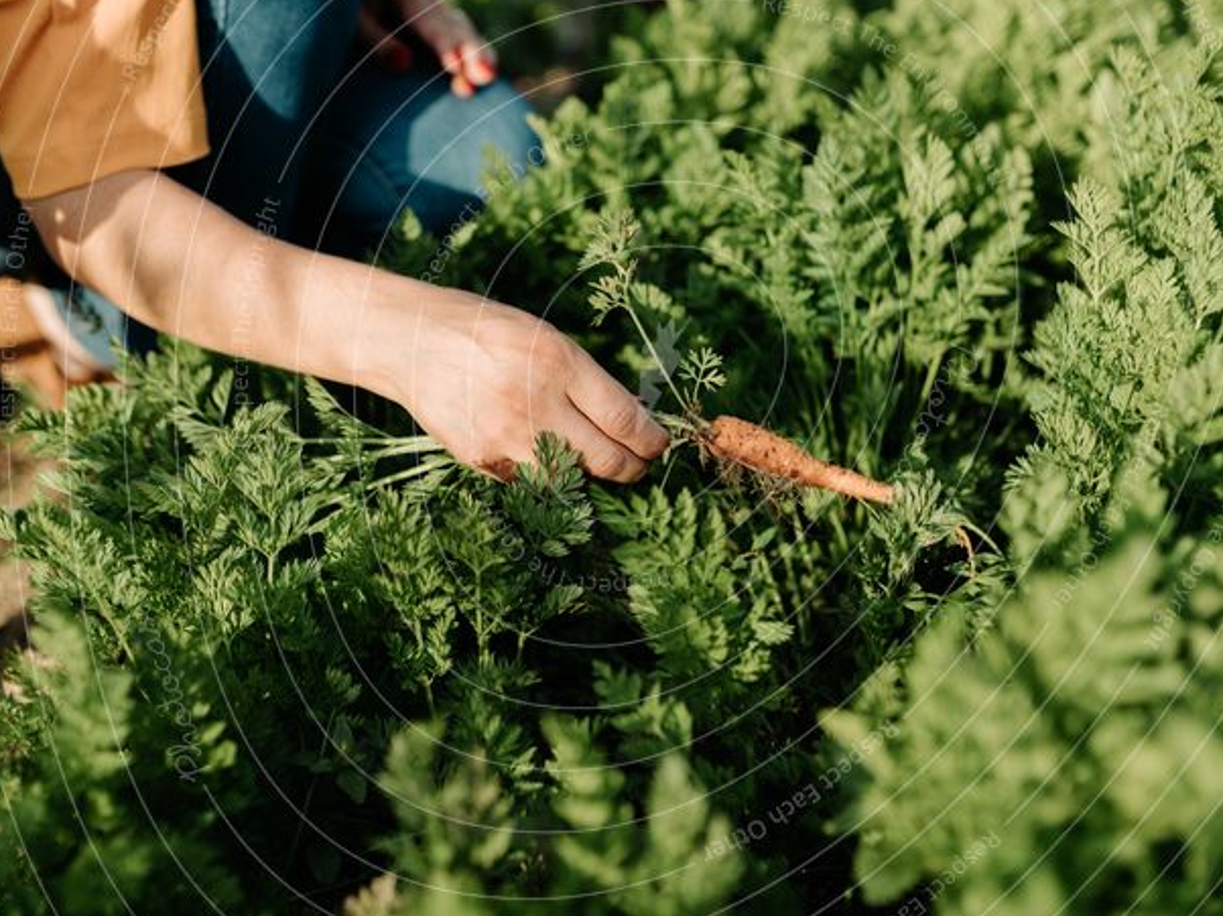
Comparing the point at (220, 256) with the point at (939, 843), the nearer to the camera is the point at (939, 843).
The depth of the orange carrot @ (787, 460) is 28.8 inches.
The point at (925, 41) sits 35.6 inches from the camera.
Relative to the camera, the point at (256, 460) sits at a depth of 27.8 inches.
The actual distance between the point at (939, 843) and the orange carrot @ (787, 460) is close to 8.5 inches.
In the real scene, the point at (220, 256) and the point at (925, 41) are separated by 16.1 inches, point to point.
